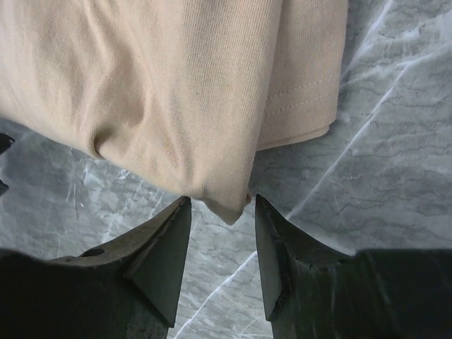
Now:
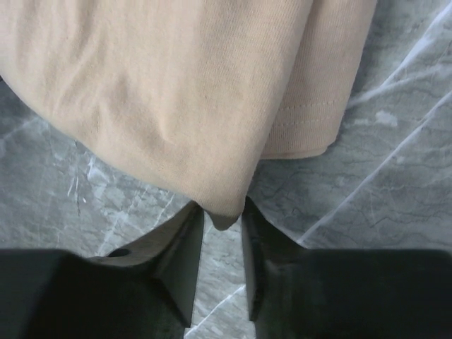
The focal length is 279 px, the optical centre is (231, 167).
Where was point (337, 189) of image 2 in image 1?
[304, 181]
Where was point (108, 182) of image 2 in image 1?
[102, 186]
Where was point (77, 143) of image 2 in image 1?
[73, 150]
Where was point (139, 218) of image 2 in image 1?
[132, 219]
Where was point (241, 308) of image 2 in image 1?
[230, 299]
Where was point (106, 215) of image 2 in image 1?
[102, 217]
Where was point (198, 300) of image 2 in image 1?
[190, 294]
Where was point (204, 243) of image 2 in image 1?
[192, 238]
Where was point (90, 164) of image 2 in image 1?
[85, 170]
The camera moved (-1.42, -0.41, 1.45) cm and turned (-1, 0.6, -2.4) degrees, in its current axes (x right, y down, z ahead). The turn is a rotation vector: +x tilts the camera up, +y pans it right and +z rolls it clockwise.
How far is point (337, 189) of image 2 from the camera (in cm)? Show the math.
Same point in image 1: (304, 181)
Lens distortion: small
With the camera's turn undone = (304, 181) rotated by (1, -0.6, 2.4) degrees = (300, 179)
Parallax in x = 300 − 337 = -37 px
Pixels from centre = 300 − 231 = 69 px
Depth = (focal length × move right − pixels from centre × move ahead) / parallax = (279 × (-1.42) − 69 × 1.45) / (-37) = (-396.18 − 100.05) / (-37) = -496.23 / (-37) = 13.4 cm
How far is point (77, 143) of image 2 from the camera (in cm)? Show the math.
Same point in image 1: (73, 150)
Lens distortion: small
With the camera's turn undone = (73, 150) rotated by (1, -0.6, 2.4) degrees = (70, 138)
Parallax in x = 70 − 77 = -7 px, too small to triangulate
Depth ≈ 21.7 cm
